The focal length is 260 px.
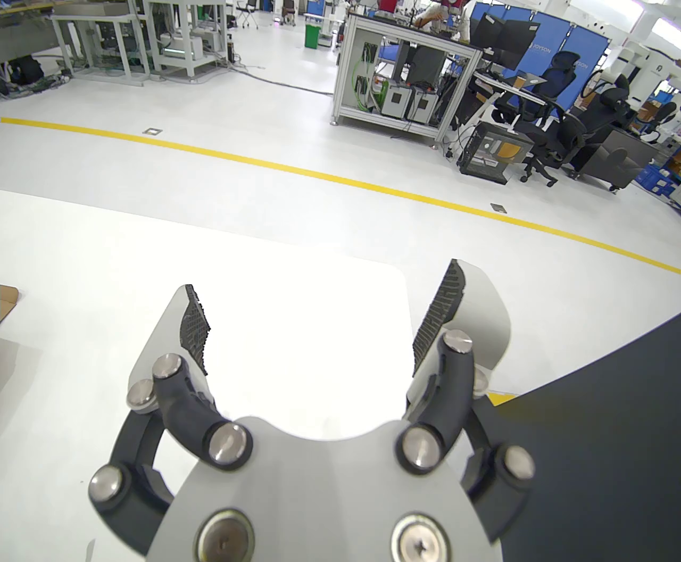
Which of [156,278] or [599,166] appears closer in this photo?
[156,278]

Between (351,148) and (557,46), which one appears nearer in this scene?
(351,148)

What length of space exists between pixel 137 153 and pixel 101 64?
8.727 feet

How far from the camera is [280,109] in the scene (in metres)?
2.713

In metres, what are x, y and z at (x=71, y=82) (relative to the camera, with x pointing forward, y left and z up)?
(2.657, 2.966, 2.229)

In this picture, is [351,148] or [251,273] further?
[351,148]

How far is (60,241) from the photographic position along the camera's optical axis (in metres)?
0.382

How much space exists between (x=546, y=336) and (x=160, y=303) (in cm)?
165.0

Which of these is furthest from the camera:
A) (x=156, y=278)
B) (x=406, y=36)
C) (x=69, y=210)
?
(x=406, y=36)

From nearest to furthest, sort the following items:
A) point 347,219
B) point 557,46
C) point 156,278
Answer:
point 156,278 → point 347,219 → point 557,46

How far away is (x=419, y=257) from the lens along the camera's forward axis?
1.482 m

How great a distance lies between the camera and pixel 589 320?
1.361 m

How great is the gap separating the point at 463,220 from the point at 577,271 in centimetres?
85.6

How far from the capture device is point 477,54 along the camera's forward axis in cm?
206.8

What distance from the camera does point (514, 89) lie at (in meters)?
1.962

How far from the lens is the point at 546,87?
234.8 centimetres

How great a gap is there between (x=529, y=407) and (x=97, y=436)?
0.977m

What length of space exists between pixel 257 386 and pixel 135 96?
3536 mm

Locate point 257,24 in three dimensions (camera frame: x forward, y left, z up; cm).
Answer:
(674.1, 200.0, 704.0)

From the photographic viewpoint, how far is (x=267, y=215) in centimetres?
153.2

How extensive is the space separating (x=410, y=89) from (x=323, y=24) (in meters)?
5.451

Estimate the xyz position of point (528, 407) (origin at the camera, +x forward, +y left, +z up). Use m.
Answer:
(0.718, -0.594, -0.396)

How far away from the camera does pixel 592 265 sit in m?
1.722
